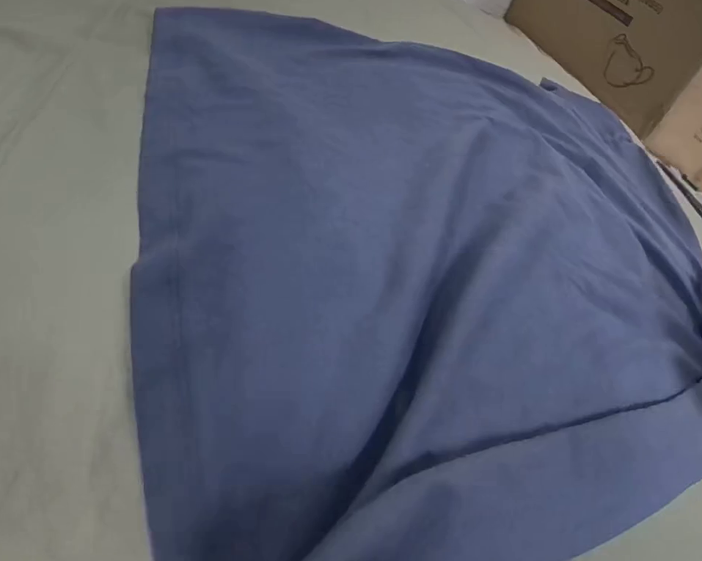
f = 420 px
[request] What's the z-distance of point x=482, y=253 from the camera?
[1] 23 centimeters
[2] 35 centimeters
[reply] [1] 23 centimeters
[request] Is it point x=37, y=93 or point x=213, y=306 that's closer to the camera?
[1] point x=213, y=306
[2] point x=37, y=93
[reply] [1] point x=213, y=306
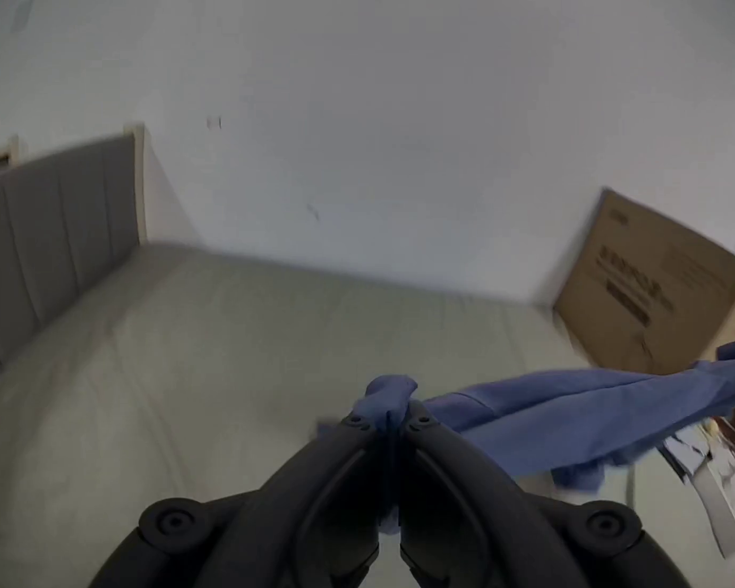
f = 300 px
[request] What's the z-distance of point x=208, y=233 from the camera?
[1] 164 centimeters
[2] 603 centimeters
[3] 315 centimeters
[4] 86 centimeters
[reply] [4] 86 centimeters
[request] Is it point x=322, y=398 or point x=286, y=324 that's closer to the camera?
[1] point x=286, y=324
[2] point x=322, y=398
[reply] [2] point x=322, y=398
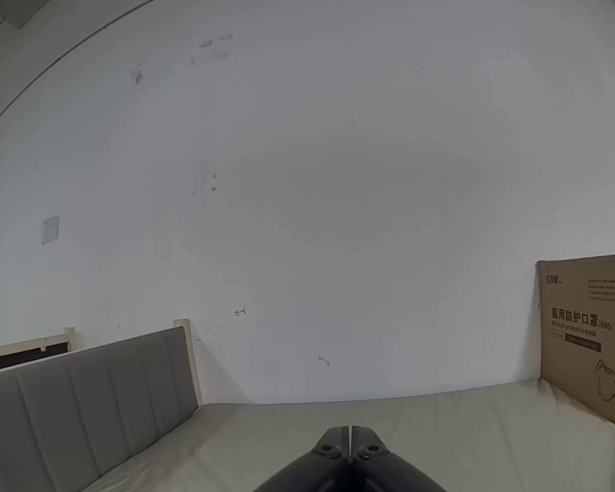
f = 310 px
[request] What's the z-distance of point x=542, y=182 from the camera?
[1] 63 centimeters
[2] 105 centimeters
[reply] [2] 105 centimeters
